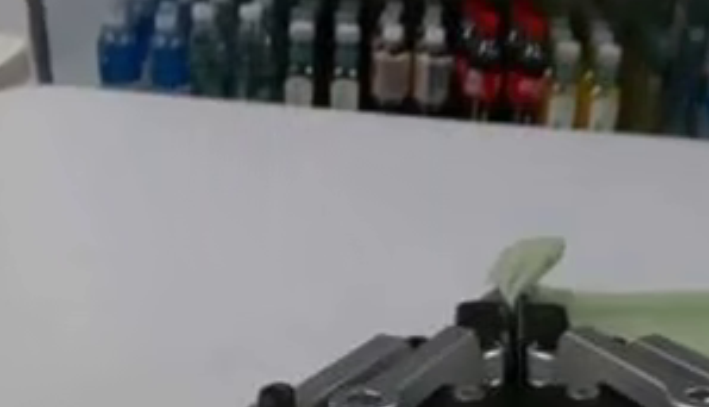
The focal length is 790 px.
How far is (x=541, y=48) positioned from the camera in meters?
1.220

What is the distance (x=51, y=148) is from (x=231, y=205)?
4.17 inches

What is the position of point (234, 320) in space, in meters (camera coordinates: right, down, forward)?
(-0.043, 0.042, 0.304)

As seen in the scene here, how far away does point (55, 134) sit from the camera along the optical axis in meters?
0.423

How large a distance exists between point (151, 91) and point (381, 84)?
0.371 m

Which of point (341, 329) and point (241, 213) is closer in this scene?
point (341, 329)

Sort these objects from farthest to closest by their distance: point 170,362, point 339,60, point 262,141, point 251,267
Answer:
point 339,60 > point 262,141 > point 251,267 > point 170,362

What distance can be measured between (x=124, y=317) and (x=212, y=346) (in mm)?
36

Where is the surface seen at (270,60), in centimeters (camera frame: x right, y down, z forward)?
(-13.3, -23.1, 127.7)

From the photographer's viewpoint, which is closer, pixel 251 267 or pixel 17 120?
pixel 251 267

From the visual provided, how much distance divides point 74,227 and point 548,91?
3.355ft

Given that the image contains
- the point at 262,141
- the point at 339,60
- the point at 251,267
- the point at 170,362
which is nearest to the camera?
the point at 170,362

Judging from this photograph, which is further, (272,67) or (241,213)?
(272,67)

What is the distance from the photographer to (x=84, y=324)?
0.300m

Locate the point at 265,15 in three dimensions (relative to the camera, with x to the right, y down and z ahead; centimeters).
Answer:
(-14.0, -30.1, 126.2)

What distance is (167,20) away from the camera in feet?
4.158

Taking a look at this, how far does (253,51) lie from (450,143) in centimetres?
89.0

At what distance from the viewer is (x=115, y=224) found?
35.5cm

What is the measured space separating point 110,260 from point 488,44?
3.233 feet

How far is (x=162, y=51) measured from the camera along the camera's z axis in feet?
4.180

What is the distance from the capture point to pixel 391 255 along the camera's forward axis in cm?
34.2

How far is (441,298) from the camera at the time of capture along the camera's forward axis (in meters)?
0.319

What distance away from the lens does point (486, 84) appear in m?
1.253
